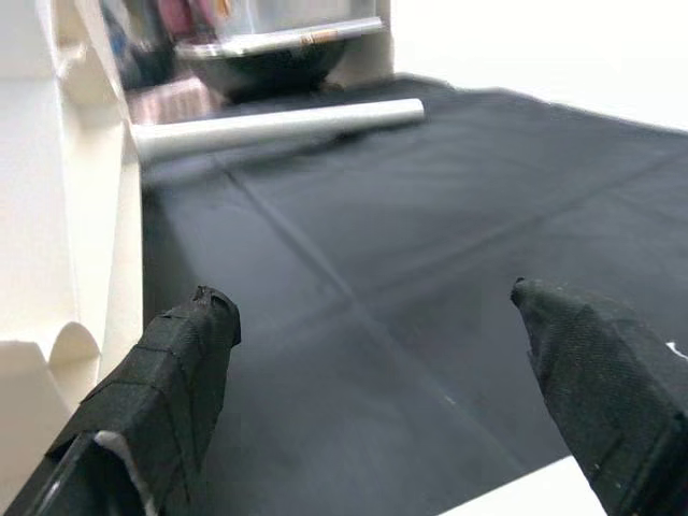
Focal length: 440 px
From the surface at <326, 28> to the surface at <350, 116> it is 0.360 m.
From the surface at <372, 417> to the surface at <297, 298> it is 0.117 m.
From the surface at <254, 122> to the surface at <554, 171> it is 0.357 m.
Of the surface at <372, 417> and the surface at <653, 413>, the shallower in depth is the surface at <653, 413>.
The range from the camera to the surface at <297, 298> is 0.322 m.
